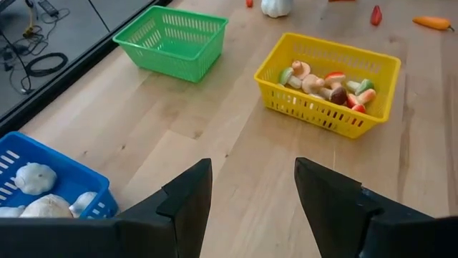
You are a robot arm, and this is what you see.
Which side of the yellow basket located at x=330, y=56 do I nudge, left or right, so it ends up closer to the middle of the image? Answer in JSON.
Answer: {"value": "right"}
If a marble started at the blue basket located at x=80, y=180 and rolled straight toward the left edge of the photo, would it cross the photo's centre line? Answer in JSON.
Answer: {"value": "no"}
